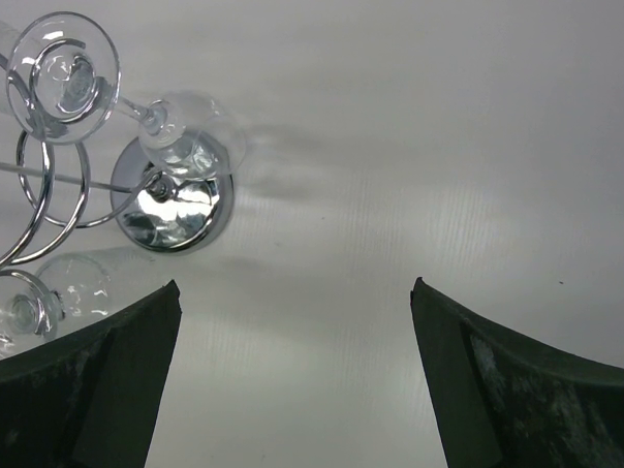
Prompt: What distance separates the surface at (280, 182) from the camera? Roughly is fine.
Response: 44 centimetres

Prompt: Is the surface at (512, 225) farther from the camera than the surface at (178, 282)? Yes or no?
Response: no

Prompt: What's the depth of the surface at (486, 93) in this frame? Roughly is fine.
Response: 39 centimetres

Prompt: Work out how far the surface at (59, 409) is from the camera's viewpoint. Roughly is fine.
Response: 8 centimetres

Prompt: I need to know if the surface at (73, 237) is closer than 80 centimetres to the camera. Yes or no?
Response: yes

